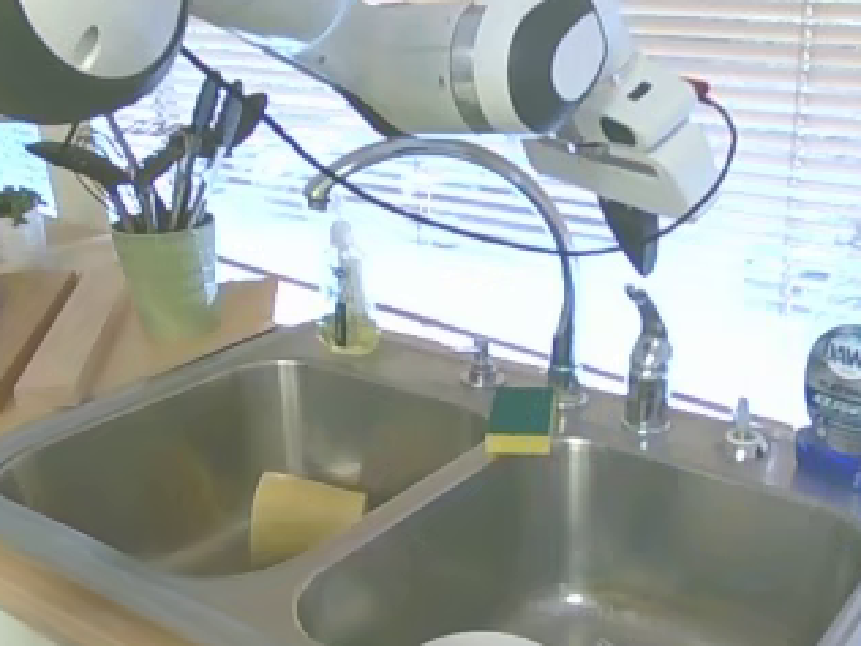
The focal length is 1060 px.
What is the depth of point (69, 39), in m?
0.366
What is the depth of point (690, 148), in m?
0.805
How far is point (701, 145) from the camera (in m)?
0.810
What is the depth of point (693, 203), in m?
0.822
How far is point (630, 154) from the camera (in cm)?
81.2
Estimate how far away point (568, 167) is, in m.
0.915
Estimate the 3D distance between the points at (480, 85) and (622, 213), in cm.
24.3
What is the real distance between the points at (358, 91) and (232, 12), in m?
0.227
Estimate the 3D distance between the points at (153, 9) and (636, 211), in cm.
56.1
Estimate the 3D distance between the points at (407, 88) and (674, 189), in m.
0.216
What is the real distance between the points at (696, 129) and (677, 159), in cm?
3.0
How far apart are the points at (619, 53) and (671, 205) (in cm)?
12.3
